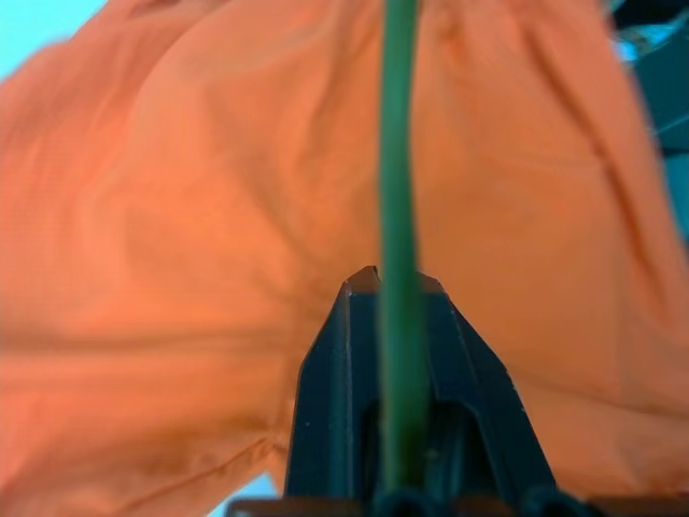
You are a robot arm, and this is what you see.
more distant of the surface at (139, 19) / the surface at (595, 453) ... surface at (139, 19)
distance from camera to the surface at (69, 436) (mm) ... 173
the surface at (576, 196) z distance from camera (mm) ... 199
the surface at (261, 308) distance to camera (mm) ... 187
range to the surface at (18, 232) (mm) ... 206
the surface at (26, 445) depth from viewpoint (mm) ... 171
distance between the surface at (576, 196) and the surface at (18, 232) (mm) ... 270
